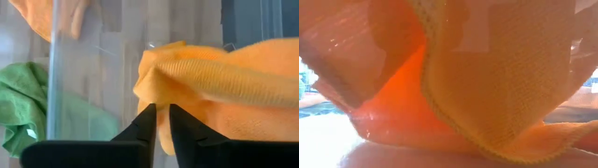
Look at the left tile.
- Which way should the end effector shift to line up with the orange microfiber towel at (219, 84), left or right?
- Right.
